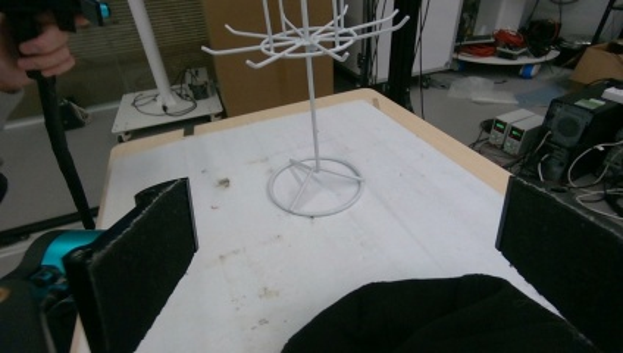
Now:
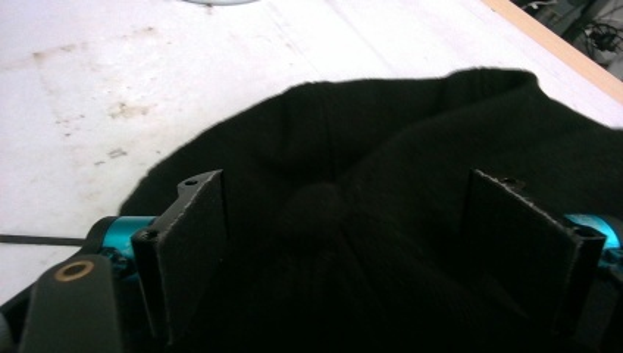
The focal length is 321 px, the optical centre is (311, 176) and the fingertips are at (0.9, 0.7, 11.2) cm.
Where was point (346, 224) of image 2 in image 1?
out of view
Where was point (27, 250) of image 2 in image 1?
out of view
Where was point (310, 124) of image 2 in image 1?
[375, 309]
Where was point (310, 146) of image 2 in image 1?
[375, 325]
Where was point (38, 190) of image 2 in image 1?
[224, 344]
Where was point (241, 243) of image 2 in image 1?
out of view
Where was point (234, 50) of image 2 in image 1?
[328, 249]
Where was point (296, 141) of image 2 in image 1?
[367, 321]
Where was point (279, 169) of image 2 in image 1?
[357, 340]
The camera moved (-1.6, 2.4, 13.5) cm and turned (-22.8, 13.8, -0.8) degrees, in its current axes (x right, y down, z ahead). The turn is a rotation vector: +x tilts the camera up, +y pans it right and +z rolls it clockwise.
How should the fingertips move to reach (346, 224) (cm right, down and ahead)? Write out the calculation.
In image 1: out of view, so can't triangulate
Depth ~ 10.1 cm
Right of the camera = (x - centre x) * depth / focal length = (346 - 311) * 10.1 / 321 = 1.1 cm
Down from the camera = (y - centre y) * depth / focal length = (224 - 176) * 10.1 / 321 = 1.5 cm
Offset = (right, down, depth) - fingertips = (1.1, 1.5, 10.1) - (0.9, 0.7, 11.2) = (0.2, 0.8, -1.1) cm
Would closing now pinch that exact spot? yes
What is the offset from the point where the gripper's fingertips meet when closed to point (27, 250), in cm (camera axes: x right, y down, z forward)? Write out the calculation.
In image 1: out of view, so can't triangulate
Depth ~ 13.9 cm
Right of the camera = (x - centre x) * depth / focal length = (27 - 311) * 13.9 / 321 = -12.3 cm
Down from the camera = (y - centre y) * depth / focal length = (250 - 176) * 13.9 / 321 = 3.2 cm
Offset = (right, down, depth) - fingertips = (-12.3, 3.2, 13.9) - (0.9, 0.7, 11.2) = (-13.2, 2.5, 2.7) cm
Would closing now pinch that exact spot? no
